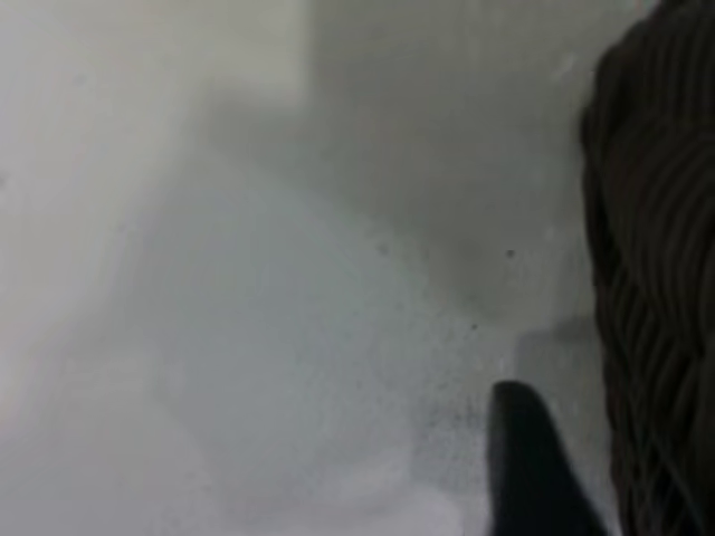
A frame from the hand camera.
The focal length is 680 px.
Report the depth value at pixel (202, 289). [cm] approx. 14.2 cm
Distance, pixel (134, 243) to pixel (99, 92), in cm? approx. 3.0 cm
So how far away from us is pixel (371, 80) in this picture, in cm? approx. 13.0 cm
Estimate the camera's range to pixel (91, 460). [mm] approx. 154 mm
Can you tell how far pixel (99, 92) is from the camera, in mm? approx. 126 mm
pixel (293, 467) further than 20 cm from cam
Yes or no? no
